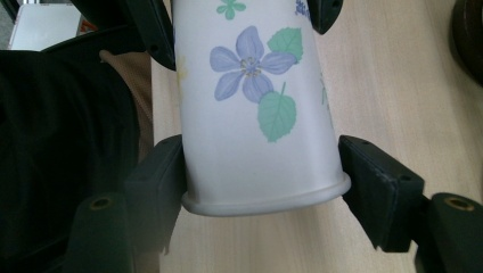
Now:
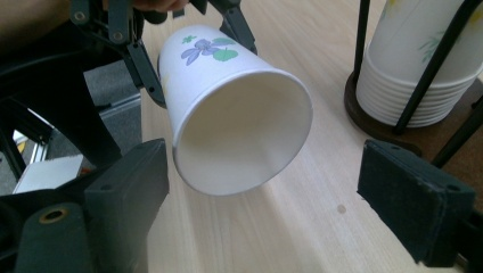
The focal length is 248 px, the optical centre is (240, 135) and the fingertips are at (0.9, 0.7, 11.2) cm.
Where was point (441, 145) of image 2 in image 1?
out of view
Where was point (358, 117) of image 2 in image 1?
[470, 43]
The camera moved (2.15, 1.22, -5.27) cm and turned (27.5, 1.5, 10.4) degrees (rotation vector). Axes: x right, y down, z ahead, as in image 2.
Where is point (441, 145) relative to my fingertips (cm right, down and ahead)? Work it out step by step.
Match in image 1: out of view, so can't triangulate
Depth ~ 18.0 cm
Right of the camera = (x - centre x) * depth / focal length = (441 - 240) * 18.0 / 248 = 14.6 cm
Down from the camera = (y - centre y) * depth / focal length = (145 - 135) * 18.0 / 248 = 0.7 cm
From the fingertips = (right, down, depth) - fingertips = (14.6, 0.7, 18.0) - (0.9, 0.7, 11.2) = (13.7, 0.0, 6.8) cm
Would closing now pinch that exact spot? no
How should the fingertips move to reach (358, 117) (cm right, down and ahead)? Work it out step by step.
Match in image 1: (470, 43)
Lens distortion: small
Corrected for the turn = (470, 43) rotated by (-27.5, -1.5, -10.4) degrees = (431, 131)
Disparity in x = 431 - 358 = 73 px
Pixels from centre = 431 - 240 = 191 px
Depth = (focal length * move right - pixels from centre * move ahead) / disparity = (248 * 2.15 - 191 * (-5.27)) / 73 = (533.2 - (-1006.57)) / 73 = 1539.77 / 73 = 21.1 cm
Right of the camera = (x - centre x) * depth / focal length = (358 - 240) * 21.1 / 248 = 10.0 cm
Down from the camera = (y - centre y) * depth / focal length = (117 - 135) * 21.1 / 248 = -1.5 cm
From the fingertips = (right, down, depth) - fingertips = (10.0, -1.5, 21.1) - (0.9, 0.7, 11.2) = (9.1, -2.2, 9.9) cm
Would closing now pinch that exact spot? no
